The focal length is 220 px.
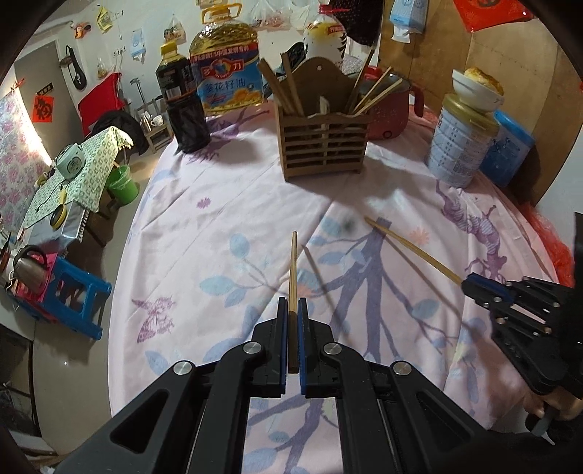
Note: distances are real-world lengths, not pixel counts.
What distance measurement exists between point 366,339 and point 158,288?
274mm

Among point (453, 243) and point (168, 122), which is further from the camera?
point (168, 122)

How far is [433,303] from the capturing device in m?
0.25

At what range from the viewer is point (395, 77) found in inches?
14.05

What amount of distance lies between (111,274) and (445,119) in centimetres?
173.7

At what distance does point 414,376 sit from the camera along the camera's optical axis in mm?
53

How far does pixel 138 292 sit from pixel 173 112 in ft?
1.18

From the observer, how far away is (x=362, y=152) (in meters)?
0.34

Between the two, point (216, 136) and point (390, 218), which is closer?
point (390, 218)

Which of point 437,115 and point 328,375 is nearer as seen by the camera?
point 328,375

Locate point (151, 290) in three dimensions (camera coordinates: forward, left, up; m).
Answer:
(0.263, 0.196, -0.058)

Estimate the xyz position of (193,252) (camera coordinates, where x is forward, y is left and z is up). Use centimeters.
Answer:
(29.7, 14.2, -0.6)

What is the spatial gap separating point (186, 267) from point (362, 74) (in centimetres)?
40.0

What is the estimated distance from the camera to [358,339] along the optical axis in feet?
0.76

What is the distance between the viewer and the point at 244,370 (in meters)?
0.06

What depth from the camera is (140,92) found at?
161.0 cm

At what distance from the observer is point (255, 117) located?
18.60 inches
